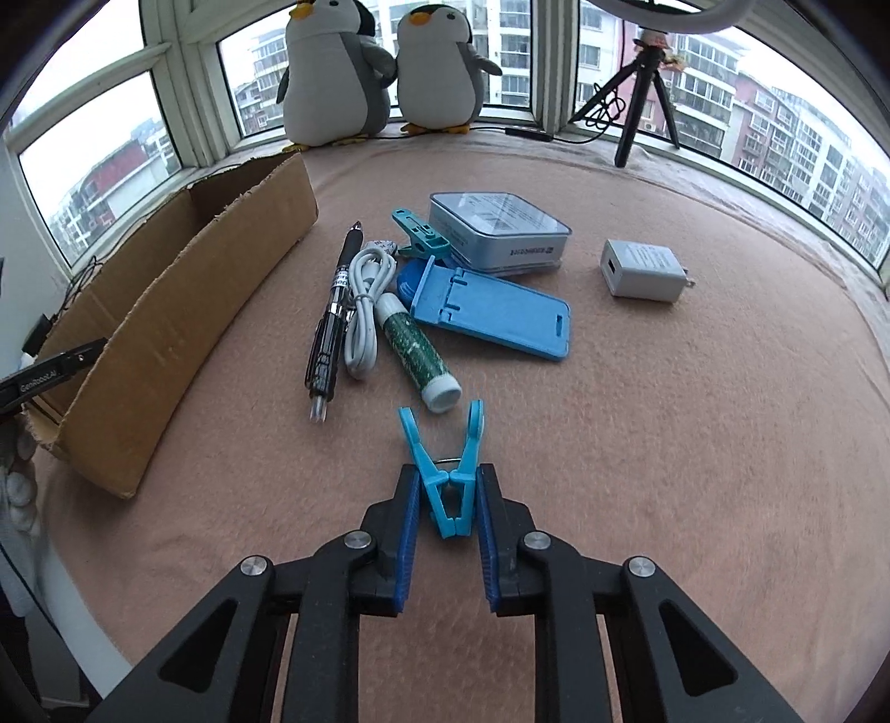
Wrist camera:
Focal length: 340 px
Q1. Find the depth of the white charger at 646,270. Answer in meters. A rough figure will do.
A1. 0.16 meters

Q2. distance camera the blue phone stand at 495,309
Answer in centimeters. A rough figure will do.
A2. 16 centimeters

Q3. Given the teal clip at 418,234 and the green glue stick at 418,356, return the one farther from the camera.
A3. the teal clip

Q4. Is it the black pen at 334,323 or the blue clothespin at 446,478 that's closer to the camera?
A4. the blue clothespin

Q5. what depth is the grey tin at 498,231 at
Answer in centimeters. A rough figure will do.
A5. 16 centimeters

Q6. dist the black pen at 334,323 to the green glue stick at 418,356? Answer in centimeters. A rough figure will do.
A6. 4 centimeters

